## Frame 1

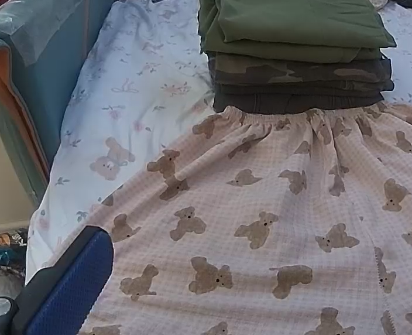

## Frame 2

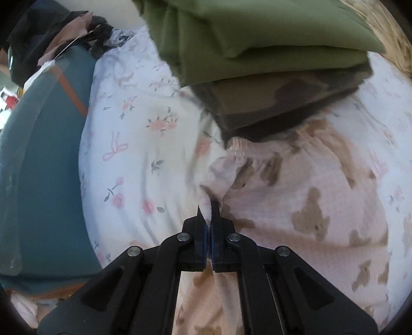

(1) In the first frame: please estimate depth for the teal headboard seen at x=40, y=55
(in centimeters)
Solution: 42.8 cm.
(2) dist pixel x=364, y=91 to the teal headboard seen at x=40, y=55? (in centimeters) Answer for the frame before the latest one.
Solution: 48.0 cm.
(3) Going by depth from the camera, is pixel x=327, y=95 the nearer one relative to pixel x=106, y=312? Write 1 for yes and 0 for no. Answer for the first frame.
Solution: 0
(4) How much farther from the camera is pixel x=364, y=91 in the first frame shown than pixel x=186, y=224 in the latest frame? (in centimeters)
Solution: 42.0 cm.
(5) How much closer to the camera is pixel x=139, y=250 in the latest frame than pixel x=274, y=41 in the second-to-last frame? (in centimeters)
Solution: 39.8 cm.
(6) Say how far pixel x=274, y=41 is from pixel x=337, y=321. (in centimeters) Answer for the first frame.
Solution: 36.0 cm.
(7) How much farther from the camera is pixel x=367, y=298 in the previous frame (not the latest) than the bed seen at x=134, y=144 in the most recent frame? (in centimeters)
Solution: 9.1 cm.
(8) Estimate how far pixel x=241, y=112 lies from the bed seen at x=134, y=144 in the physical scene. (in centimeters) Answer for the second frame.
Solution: 16.0 cm.
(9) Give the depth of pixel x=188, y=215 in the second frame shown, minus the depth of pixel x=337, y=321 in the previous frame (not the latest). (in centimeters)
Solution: -11.9 cm.
